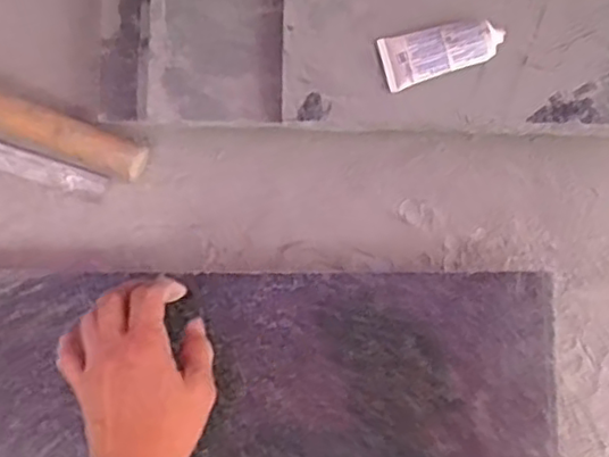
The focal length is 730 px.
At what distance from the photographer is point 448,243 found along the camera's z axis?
2.183 ft

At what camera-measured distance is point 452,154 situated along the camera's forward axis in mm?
672

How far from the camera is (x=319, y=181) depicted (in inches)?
26.46

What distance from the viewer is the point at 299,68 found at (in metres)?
0.60

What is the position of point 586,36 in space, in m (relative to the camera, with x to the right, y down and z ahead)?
(0.236, -0.160, 0.598)

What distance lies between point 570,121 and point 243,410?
0.36 metres

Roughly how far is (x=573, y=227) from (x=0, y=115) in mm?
528

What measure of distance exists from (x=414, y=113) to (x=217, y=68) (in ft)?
0.56

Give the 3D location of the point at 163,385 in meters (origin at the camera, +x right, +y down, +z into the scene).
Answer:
(-0.097, 0.108, 0.511)

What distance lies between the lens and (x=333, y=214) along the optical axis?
0.67 meters

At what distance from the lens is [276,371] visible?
61.0 centimetres

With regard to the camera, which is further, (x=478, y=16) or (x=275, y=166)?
(x=275, y=166)

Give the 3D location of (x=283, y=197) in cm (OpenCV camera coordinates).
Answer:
(-1.9, -2.9, 67.2)

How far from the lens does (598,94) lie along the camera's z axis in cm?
59.5

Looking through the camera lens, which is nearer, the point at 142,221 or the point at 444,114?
the point at 444,114

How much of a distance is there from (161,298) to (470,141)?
31.7 centimetres

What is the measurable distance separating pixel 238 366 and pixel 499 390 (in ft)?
0.71

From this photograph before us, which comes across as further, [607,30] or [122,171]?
[122,171]

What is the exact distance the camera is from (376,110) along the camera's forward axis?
23.81 inches

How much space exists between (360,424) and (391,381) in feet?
0.14

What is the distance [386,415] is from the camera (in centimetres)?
60.6
